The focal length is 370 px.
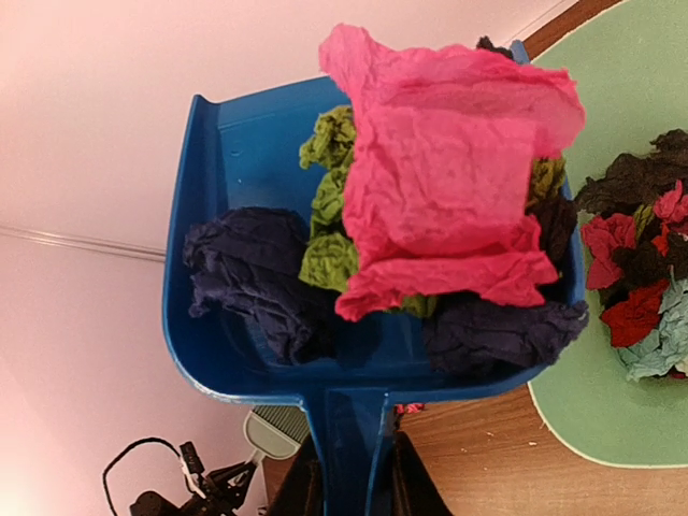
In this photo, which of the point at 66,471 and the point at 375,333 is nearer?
the point at 375,333

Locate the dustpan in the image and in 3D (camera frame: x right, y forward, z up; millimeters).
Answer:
[258,156], at (-33, 126, 36)

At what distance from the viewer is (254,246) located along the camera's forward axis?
9.6cm

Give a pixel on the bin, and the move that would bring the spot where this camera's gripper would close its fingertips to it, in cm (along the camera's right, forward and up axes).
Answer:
[634,280], offset (21.5, 12.6, 3.6)

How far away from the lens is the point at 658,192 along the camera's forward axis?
0.213 m

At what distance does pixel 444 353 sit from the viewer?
79mm

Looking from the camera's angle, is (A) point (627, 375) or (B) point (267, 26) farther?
(B) point (267, 26)

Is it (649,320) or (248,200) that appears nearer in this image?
(248,200)

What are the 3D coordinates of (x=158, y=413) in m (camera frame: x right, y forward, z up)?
(-0.484, 0.779, -0.399)

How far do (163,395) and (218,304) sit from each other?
0.891 metres

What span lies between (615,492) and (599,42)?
1.377 feet

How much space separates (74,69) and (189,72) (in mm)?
194

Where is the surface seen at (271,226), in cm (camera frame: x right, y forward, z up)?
(-2.2, 10.0, 0.8)

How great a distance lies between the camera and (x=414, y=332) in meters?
0.102

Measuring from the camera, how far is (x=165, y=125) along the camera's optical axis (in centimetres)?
55.9

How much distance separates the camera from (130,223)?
807 mm

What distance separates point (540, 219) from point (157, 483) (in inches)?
39.14

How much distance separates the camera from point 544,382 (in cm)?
15.1

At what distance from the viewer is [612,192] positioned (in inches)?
9.64
